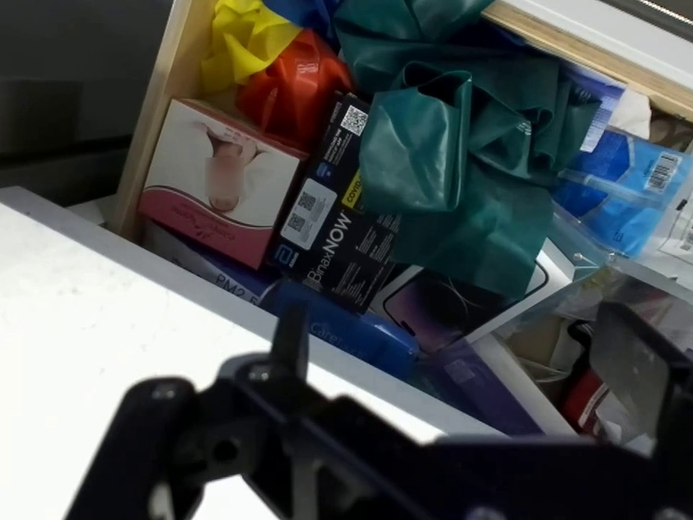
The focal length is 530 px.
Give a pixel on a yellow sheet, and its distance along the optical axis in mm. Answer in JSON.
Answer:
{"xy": [245, 42], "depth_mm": 495}

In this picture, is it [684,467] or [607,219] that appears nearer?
[684,467]

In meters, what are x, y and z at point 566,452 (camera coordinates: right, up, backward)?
(0.039, -0.034, -0.093)

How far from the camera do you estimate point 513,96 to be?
0.431 m

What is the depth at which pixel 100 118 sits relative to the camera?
0.551 m

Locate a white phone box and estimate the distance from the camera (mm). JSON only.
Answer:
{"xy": [443, 311], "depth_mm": 514}

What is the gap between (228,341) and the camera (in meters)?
0.409

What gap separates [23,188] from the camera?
446mm

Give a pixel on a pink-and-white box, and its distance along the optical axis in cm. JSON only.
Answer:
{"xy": [202, 217], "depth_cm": 52.4}

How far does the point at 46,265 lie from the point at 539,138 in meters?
0.415

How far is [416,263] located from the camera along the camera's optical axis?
0.493 metres

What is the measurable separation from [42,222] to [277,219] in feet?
0.640

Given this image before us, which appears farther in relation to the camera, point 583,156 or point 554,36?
point 583,156

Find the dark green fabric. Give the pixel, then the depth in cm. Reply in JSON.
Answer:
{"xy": [441, 173], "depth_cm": 42.0}

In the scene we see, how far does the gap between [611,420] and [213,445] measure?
0.514 metres

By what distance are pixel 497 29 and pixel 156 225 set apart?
1.224 feet

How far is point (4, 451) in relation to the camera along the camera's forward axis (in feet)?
1.615

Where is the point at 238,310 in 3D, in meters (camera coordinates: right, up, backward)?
(-0.086, -0.040, -0.423)

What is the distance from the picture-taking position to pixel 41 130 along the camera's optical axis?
47.5 cm

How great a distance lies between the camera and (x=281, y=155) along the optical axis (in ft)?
1.614

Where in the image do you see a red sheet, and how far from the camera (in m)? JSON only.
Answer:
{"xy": [298, 86], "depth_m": 0.483}

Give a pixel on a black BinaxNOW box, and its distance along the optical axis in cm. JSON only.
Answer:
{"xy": [342, 245], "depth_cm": 50.0}

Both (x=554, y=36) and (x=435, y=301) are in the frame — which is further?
(x=435, y=301)
